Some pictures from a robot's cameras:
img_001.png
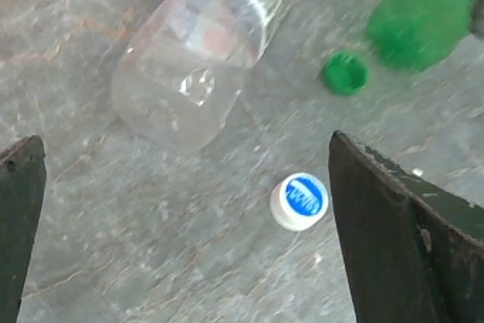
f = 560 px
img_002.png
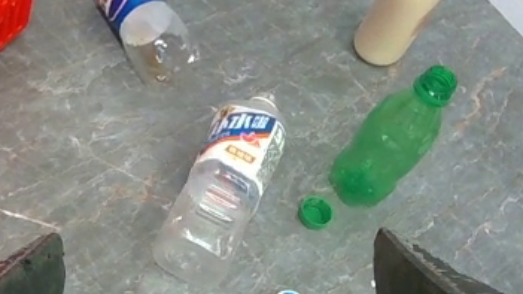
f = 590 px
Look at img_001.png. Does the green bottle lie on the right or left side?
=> Right
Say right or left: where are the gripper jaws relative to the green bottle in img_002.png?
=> Left
